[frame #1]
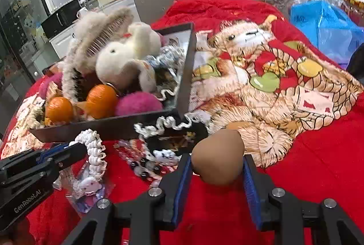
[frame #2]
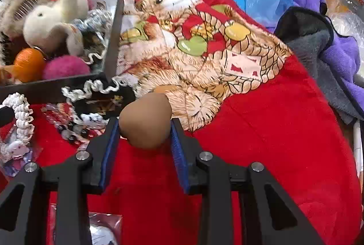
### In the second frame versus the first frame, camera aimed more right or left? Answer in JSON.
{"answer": "right"}

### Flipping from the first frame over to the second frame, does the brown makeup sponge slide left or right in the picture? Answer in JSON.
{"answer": "left"}

